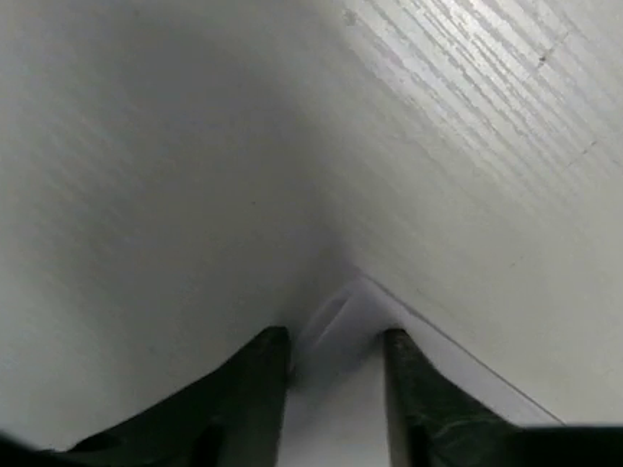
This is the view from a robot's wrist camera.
Question: From this vantage point, how far off is the spot at pixel (515,131)? Answer in inches. Number only.
Answer: 5.1

Question: Give me the range from the camera to the spot at pixel (486,337). Answer in inches. Number only.
Answer: 6.0

Question: Depth reading at the spot at pixel (123,448)? Answer in inches. Number only.
Answer: 2.8

Question: How far away does the spot at pixel (231,166) sit from the point where this was shot? Answer in inches. Number only.
Answer: 5.2

Question: In this picture, how far from the camera is the spot at pixel (217,28)? Answer in inches. Number only.
Answer: 4.8

Question: How far away from the viewer does the spot at pixel (375,121) sit? Answer in inches. Number only.
Answer: 5.1

Question: Estimate depth: the spot at pixel (408,350). Answer in inches. Number only.
Answer: 5.0

